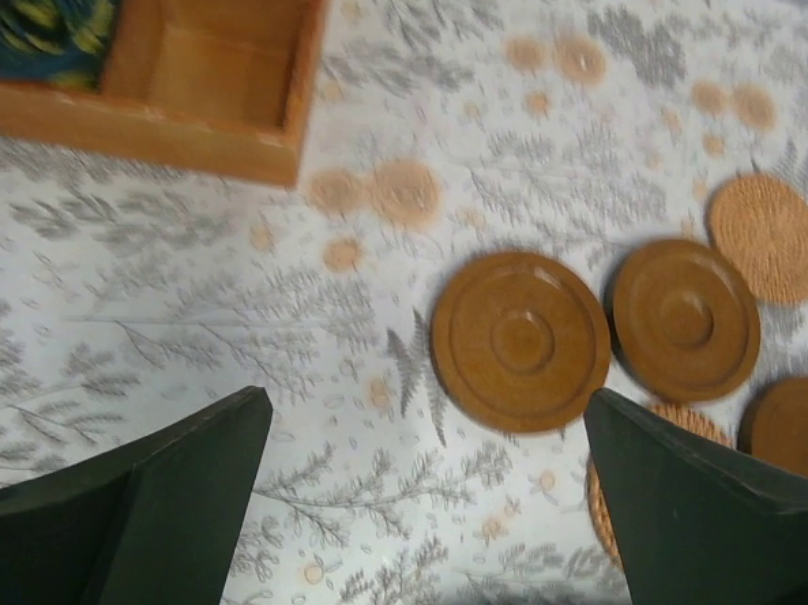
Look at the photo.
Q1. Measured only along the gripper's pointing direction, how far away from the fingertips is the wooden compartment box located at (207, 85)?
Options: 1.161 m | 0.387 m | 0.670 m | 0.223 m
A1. 0.223 m

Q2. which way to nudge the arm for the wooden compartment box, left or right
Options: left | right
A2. left

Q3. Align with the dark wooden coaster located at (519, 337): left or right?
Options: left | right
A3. right

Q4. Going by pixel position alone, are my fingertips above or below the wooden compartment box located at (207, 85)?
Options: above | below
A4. below

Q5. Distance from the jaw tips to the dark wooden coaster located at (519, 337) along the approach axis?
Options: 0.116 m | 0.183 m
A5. 0.116 m

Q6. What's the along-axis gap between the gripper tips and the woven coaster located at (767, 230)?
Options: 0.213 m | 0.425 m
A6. 0.213 m

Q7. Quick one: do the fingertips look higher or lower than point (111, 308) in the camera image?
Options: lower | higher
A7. lower

